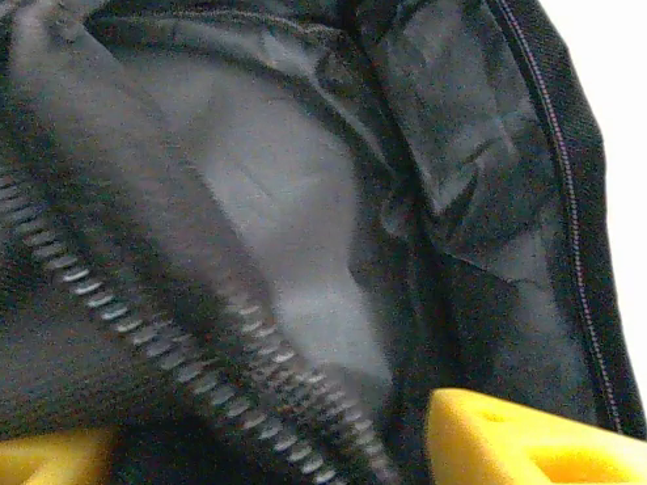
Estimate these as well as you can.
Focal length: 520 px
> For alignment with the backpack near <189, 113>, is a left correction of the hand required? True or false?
true
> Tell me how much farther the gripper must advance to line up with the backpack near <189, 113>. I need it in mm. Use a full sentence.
Along where the gripper points, the separation between its tips and the backpack near <189, 113> is 141 millimeters.
